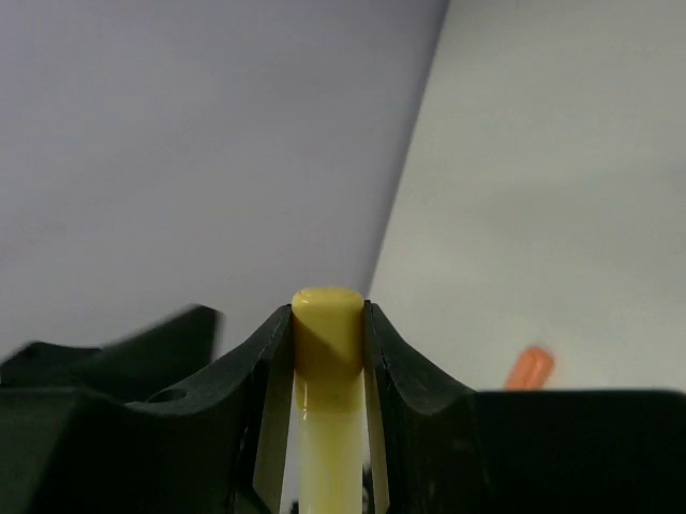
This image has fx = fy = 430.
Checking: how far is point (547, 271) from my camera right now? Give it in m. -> about 0.340 m
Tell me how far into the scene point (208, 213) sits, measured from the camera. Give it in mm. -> about 599 mm
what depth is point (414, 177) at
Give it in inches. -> about 24.1 in
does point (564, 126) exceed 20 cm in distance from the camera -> yes
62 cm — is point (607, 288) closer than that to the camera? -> yes
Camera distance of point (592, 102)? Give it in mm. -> about 337 mm
